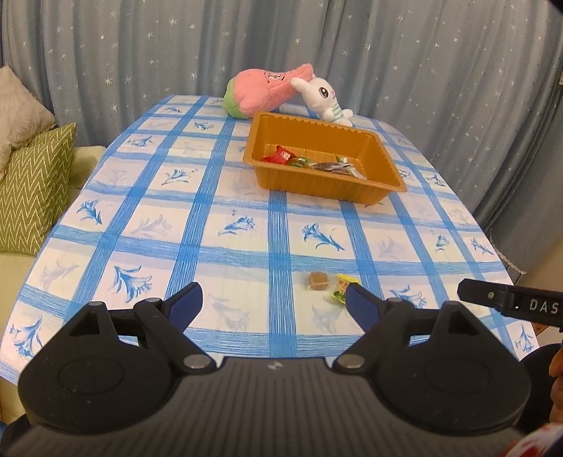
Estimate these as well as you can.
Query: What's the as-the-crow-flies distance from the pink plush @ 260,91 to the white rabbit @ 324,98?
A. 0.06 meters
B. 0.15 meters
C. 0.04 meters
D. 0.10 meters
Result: B.
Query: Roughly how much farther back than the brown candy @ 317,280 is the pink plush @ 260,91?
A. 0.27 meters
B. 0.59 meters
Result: A.
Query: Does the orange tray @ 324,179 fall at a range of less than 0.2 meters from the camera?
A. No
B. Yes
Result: A.
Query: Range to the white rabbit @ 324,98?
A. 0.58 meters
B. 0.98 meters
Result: A.
